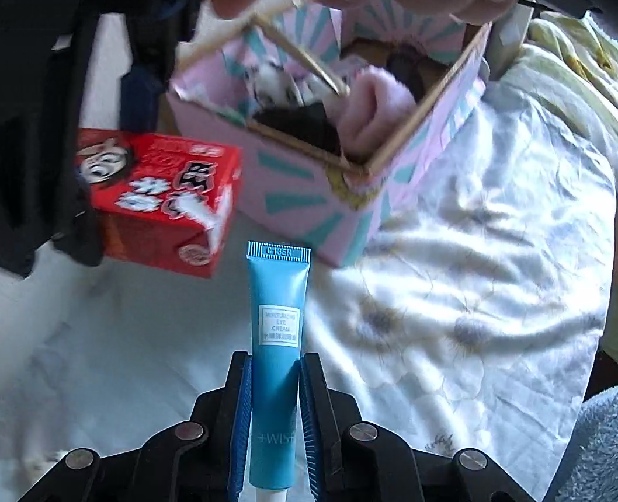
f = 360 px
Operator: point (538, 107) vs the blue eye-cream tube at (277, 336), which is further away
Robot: Point (538, 107).
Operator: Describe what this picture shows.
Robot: A black gripper holds a blue tube of eye cream over a pale floral cloth, with a red box and a pink and teal striped box of items behind it.
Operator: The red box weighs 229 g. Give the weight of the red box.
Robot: The red box weighs 229 g.
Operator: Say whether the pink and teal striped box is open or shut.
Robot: The striped box is open.
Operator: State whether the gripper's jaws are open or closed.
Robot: The gripper is closed on a blue tube.
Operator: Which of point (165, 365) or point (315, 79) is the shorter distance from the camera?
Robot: Point (165, 365).
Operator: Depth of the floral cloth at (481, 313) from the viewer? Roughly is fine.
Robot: 26 cm.
